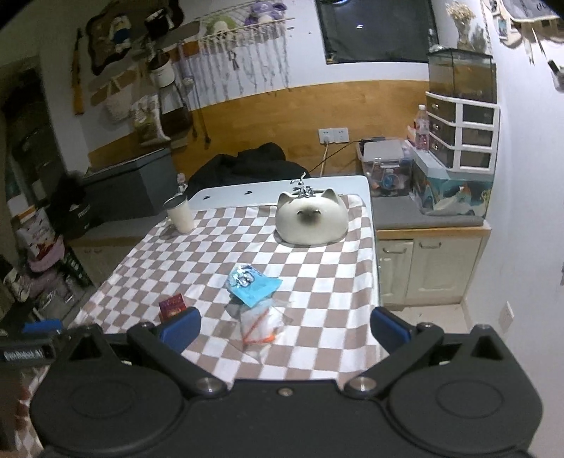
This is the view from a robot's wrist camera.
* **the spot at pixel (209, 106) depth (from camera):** 1.42 m
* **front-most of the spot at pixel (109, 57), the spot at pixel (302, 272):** the spot at pixel (302, 272)
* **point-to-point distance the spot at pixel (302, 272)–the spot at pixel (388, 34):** 1.42 m
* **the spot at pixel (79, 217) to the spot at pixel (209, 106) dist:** 1.27 m
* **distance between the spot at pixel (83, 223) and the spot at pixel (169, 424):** 2.16 m
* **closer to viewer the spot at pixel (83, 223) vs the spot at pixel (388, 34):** the spot at pixel (388, 34)
